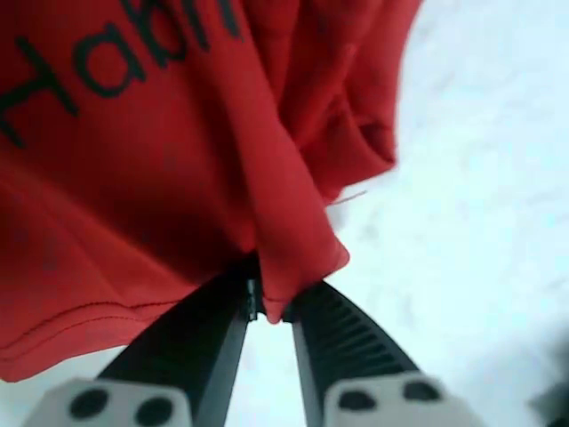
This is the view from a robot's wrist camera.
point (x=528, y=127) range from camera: 10.9 cm
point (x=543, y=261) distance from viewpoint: 12.9 cm
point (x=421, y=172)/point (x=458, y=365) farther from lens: point (x=458, y=365)
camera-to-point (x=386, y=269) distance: 13.5 cm
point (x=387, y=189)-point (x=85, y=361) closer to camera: point (x=387, y=189)
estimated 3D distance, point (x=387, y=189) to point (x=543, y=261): 5.7 cm
